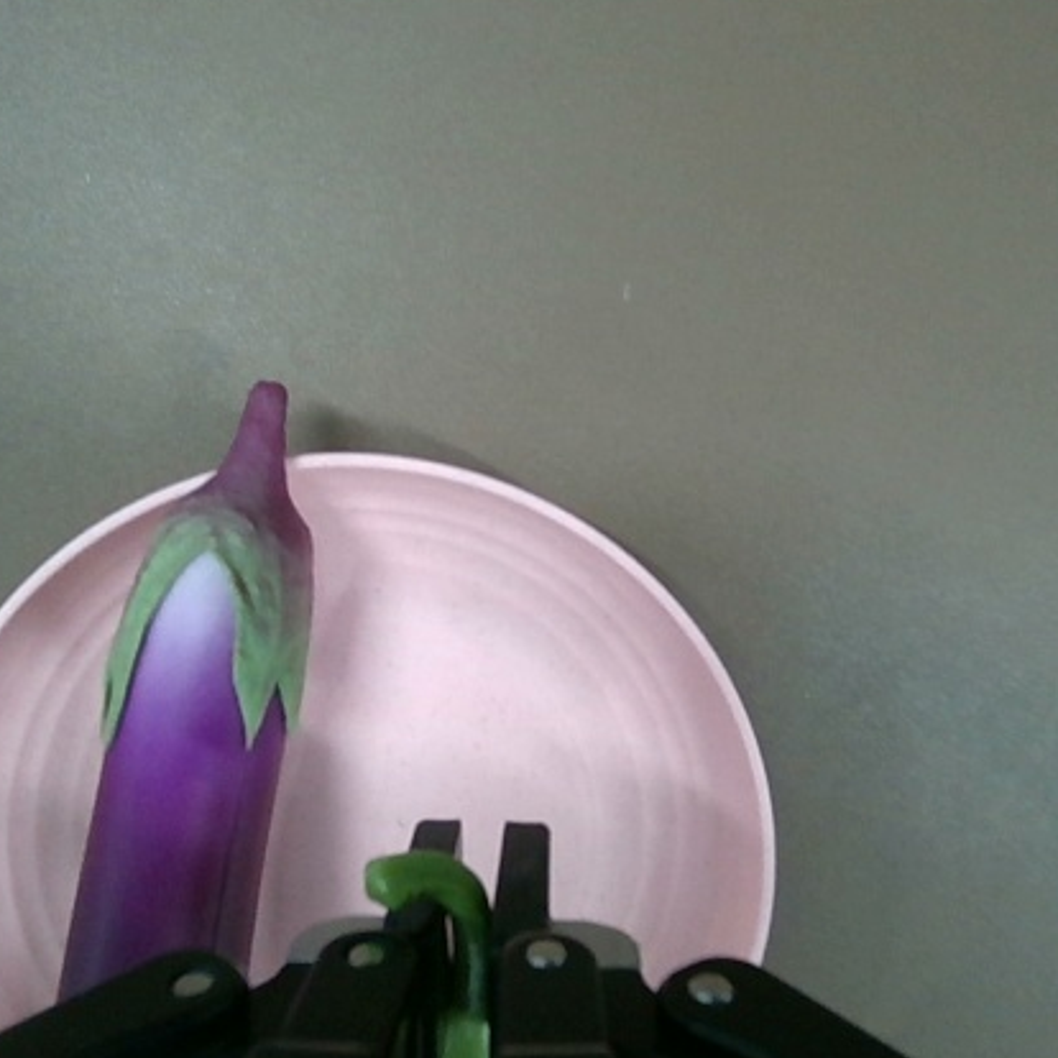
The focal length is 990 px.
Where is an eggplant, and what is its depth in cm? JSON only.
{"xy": [195, 752], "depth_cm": 18.9}
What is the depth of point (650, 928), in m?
0.256
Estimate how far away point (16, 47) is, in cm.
22.7
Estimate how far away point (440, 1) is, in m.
0.234
